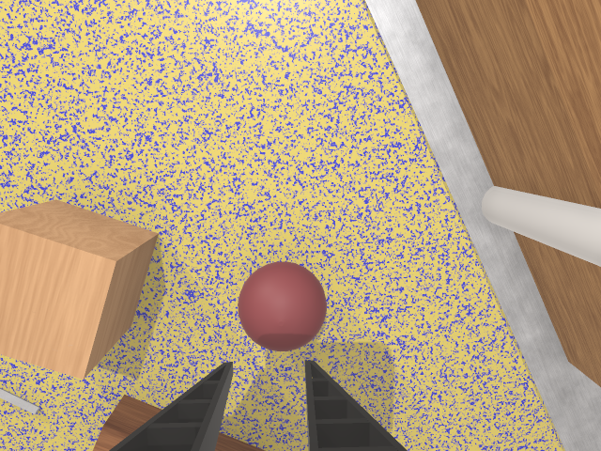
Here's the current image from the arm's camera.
<question>how far past the block at pixel [68, 284] is point [523, 403], depth-wise
A. 39 millimeters
B. 72 millimeters
C. 134 millimeters</question>
<answer>B.</answer>
<question>Of the two, point [181, 156] and the ball at pixel [282, 306], which is closest to the camera?
A. the ball at pixel [282, 306]
B. point [181, 156]</question>
<answer>A.</answer>
<question>So how far away from us is point [497, 8] in this picture?
A. 604 millimeters
B. 285 millimeters
C. 1280 millimeters
D. 2713 millimeters</question>
<answer>A.</answer>
<question>I want to know how far point [419, 101] is from the camera.
A. 884 millimeters
B. 1795 millimeters
C. 3647 millimeters</question>
<answer>A.</answer>
<question>Distance of point [255, 197] from the lens?
A. 398 millimeters
B. 221 millimeters</question>
<answer>B.</answer>
